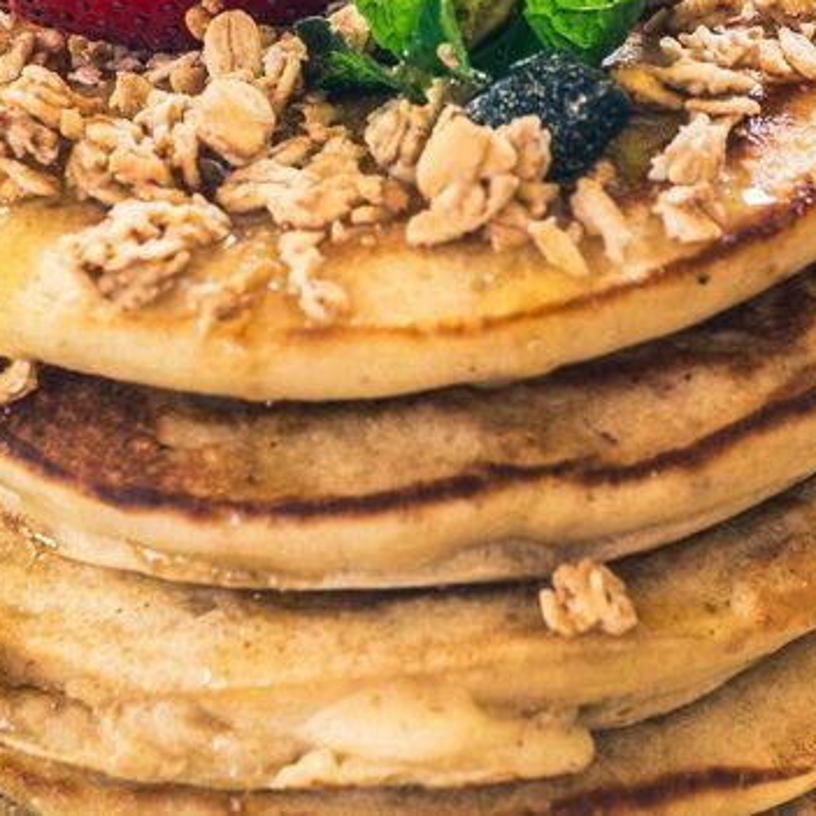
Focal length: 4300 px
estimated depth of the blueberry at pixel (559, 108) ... 35.9 centimeters
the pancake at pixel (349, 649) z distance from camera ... 35.3 centimeters
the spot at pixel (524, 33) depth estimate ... 37.1 centimeters
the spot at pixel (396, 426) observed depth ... 35.2 centimeters
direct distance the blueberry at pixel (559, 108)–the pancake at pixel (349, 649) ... 4.8 centimeters
